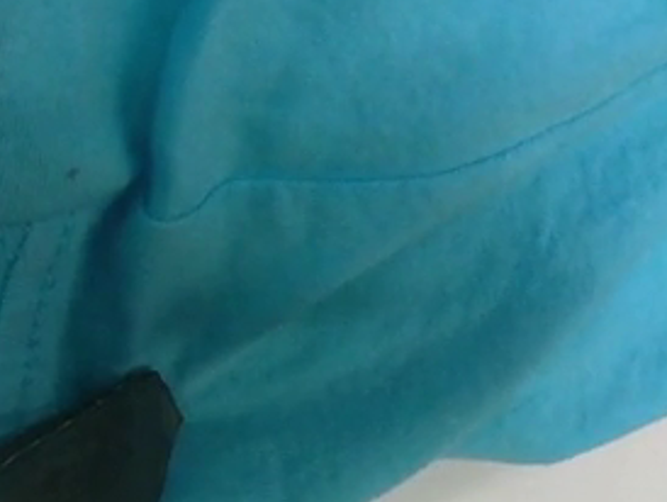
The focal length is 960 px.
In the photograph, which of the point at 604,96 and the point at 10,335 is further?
the point at 604,96

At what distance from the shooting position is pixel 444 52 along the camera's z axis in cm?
14.4

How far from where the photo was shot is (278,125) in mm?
139

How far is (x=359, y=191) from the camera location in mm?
147

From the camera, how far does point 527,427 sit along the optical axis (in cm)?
19.8

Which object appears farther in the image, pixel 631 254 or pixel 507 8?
pixel 631 254

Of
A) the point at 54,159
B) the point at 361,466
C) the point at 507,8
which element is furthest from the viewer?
the point at 361,466

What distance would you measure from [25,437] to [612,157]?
4.41 inches

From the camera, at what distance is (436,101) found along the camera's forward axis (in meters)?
0.145

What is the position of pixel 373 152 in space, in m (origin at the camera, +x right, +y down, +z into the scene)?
(0.006, -0.015, 0.145)

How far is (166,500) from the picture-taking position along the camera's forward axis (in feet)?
0.519

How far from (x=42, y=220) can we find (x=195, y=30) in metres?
0.032

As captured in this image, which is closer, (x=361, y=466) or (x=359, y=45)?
(x=359, y=45)

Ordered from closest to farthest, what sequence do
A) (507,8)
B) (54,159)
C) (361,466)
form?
(54,159), (507,8), (361,466)

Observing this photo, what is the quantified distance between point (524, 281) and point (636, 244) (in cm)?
2.6

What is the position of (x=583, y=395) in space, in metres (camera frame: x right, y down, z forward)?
(0.055, 0.032, 0.203)

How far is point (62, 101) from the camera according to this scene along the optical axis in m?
0.125

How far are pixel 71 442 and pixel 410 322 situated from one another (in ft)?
0.216

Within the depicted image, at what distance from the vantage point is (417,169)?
0.149m

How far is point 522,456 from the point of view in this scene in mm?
201

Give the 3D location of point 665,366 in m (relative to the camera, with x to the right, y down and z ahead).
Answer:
(0.077, 0.027, 0.213)

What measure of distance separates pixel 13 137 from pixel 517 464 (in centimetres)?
13.0

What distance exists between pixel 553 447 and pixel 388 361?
5.6 cm
